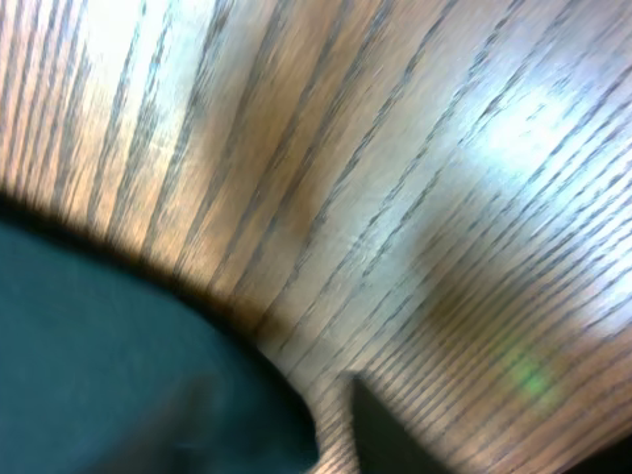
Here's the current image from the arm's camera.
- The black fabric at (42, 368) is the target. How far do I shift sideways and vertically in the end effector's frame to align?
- Go 3.2 inches to the left and 1.4 inches down.
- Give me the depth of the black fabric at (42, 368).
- It's roughly 5.9 inches from the lens.
